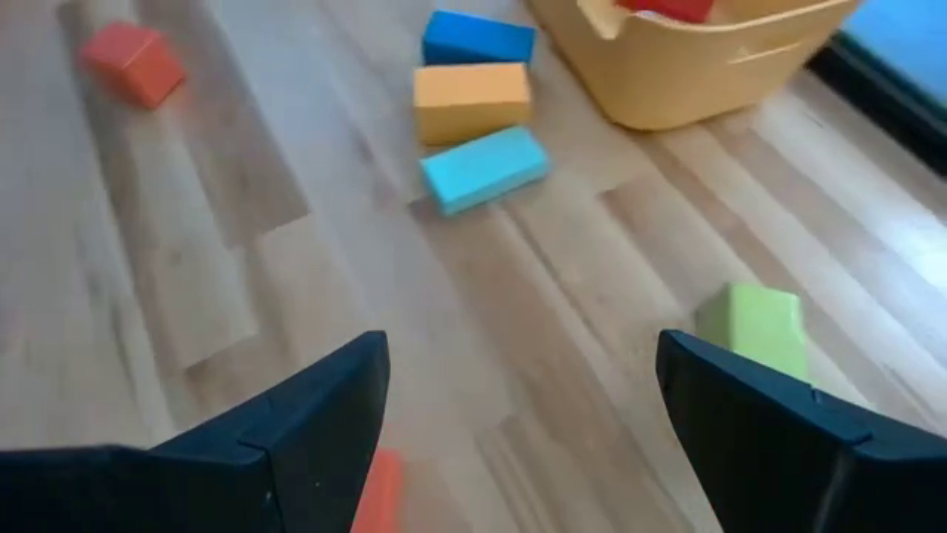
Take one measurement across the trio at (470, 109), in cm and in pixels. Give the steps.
Actual size ≈ 6.2 cm
Edge pixels: (414, 116), (532, 103)
Apparent size = √((532 - 414)² + (116 - 103)²) = 119 px
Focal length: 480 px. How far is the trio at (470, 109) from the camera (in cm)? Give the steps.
Depth = focal length · actual size / apparent size = 480 · 6.2 / 119 = 25.0 cm
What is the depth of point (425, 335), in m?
0.220
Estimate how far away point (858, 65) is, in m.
0.294
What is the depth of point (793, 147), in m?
0.282
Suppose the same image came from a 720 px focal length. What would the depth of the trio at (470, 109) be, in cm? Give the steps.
Depth = focal length · actual size / apparent size = 720 · 6.2 / 119 = 37.5 cm
